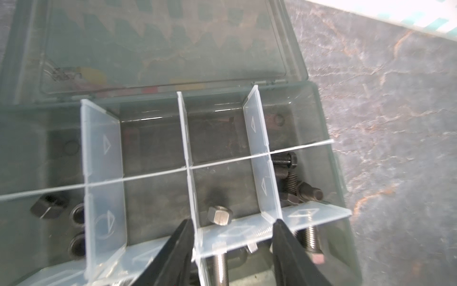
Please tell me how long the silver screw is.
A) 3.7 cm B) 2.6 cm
B)
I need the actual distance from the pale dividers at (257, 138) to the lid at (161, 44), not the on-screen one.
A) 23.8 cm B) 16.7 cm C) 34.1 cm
B)
